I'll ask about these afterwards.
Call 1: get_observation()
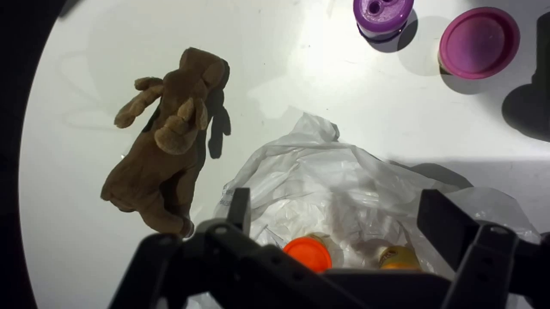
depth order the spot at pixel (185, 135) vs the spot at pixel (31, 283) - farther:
spot at pixel (31, 283)
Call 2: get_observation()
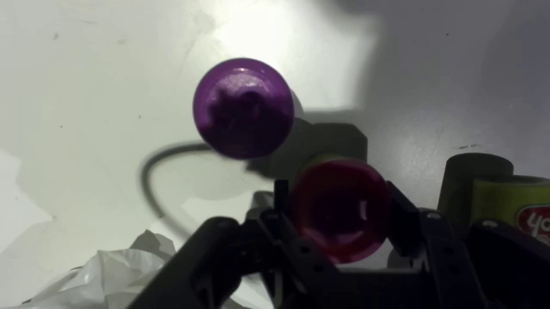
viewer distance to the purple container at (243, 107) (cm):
13.6
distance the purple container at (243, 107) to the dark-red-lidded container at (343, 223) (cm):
7.1
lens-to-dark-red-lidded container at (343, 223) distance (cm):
14.7
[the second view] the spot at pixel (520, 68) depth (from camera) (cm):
18.1
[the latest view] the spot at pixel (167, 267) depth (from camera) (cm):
9.5
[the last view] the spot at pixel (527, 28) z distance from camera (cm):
17.6
